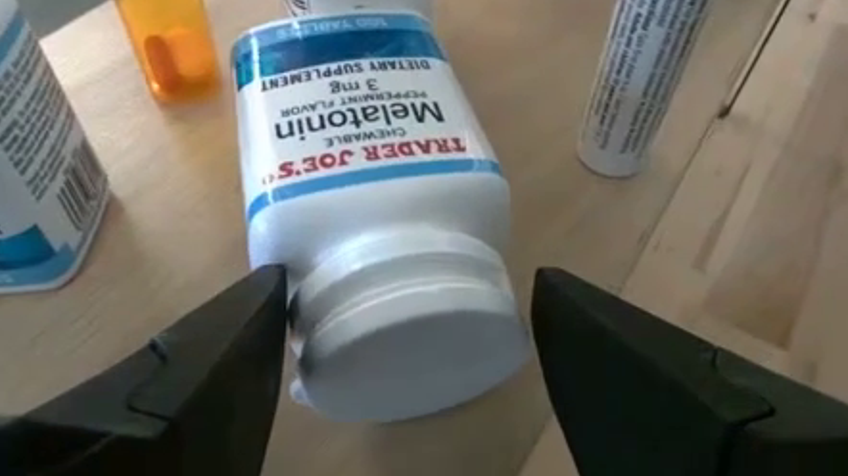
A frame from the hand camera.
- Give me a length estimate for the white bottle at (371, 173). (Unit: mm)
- 78 millimeters.
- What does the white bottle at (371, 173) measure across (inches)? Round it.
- 2 inches.
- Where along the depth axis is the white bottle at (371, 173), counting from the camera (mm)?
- 106 millimeters.
